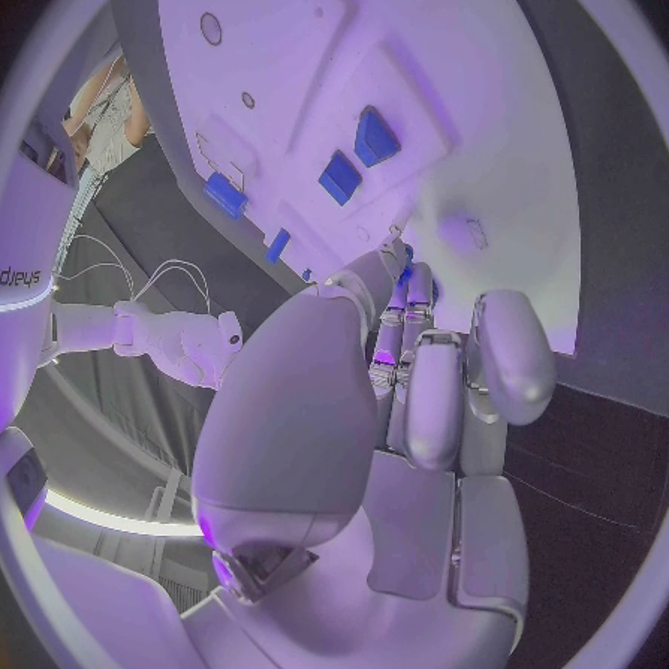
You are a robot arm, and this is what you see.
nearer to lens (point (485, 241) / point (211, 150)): point (485, 241)
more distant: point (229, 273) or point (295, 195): point (229, 273)
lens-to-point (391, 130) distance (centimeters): 7.9
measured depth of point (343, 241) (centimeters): 20.6
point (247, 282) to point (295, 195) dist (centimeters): 103.7
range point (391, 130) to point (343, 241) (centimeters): 12.8
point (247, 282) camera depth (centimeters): 110.8
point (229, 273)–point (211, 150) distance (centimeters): 105.5
